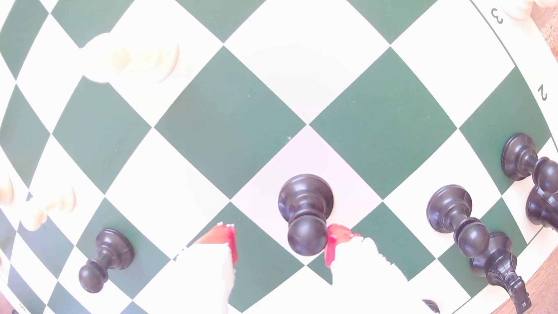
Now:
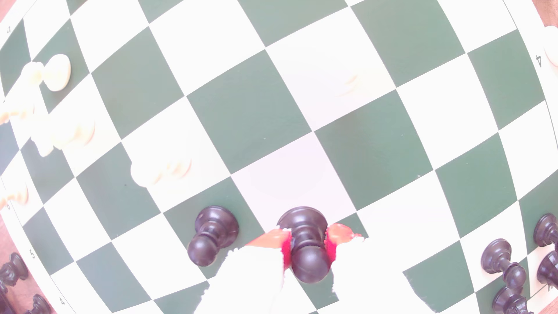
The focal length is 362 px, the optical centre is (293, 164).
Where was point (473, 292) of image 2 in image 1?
[435, 259]
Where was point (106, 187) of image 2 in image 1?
[36, 233]
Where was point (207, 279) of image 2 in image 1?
[133, 298]
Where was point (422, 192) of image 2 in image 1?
[303, 157]
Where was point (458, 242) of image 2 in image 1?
[382, 205]
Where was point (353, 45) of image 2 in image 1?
[164, 21]
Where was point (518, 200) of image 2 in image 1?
[458, 128]
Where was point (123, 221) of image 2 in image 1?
[57, 260]
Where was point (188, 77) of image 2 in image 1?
[48, 117]
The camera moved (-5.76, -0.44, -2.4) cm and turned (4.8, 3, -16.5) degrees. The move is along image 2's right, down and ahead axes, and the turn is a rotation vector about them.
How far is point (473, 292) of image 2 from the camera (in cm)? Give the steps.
In image 1: (435, 259)
Lens distortion: too large to triangulate
Depth ≈ 15.2 cm
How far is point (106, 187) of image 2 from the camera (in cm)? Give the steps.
In image 1: (36, 233)
Lens distortion: too large to triangulate
Depth ≈ 14.7 cm
